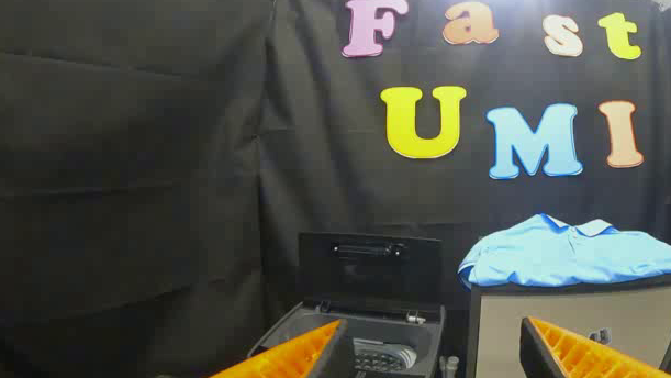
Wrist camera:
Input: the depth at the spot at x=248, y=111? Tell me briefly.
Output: It's about 129 cm away.
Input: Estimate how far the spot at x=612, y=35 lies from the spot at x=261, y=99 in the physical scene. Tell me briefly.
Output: I get 143 cm.
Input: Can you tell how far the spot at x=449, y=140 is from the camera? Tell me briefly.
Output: Roughly 122 cm from the viewpoint.
